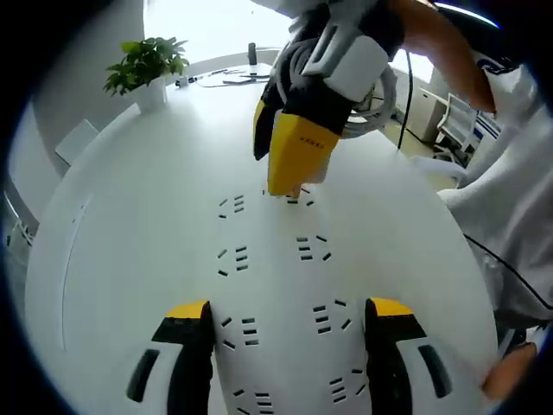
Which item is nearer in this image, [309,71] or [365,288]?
[309,71]

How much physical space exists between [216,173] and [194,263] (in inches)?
4.56

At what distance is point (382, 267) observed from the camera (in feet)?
0.446

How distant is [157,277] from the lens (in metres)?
0.130

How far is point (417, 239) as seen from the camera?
0.494 ft

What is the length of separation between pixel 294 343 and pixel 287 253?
0.055 metres

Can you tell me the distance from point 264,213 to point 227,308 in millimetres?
69

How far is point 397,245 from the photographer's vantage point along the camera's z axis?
0.148 m

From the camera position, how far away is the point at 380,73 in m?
0.051

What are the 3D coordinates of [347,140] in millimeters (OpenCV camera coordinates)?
(98, -120, 255)

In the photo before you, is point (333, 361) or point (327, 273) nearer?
point (333, 361)

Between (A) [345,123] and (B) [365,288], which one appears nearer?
(A) [345,123]

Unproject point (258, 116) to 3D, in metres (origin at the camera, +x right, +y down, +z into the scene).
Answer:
(-0.019, -0.075, 0.120)

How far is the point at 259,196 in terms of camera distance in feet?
0.450

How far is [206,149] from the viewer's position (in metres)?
0.246

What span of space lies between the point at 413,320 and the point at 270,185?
11.0 cm

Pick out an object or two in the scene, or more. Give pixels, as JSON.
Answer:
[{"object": "potted plant", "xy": [145, 62]}, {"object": "white desk", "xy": [130, 173]}]

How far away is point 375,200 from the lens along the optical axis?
0.181 metres
